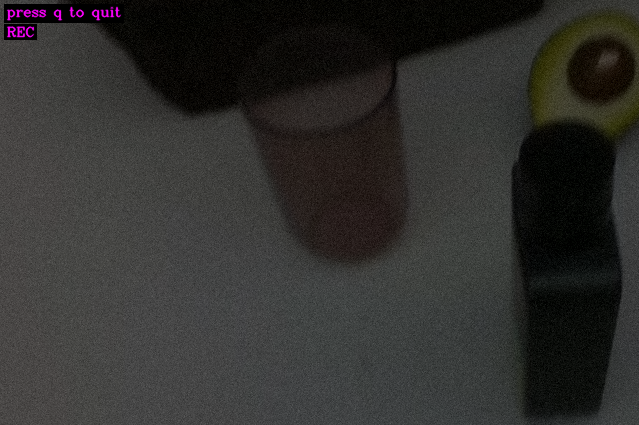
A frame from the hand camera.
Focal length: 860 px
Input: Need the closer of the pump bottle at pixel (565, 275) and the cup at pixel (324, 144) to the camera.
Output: The pump bottle
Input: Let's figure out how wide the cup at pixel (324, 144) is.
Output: 2.5 inches
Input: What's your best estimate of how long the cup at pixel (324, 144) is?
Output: 4.4 inches
